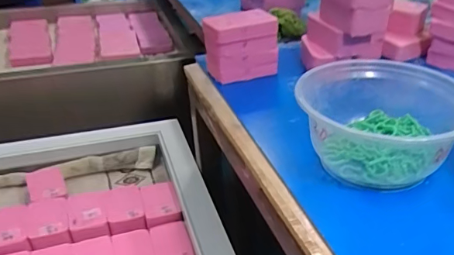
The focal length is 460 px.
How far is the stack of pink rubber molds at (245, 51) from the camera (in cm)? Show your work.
Edges: (205, 46), (278, 46)
True size ≈ 8.0 cm
Size in pixels = 278 - 205 = 73 px
Distance = focal length * true size / size in pixels = 460 * 8.0 / 73 = 50.4 cm
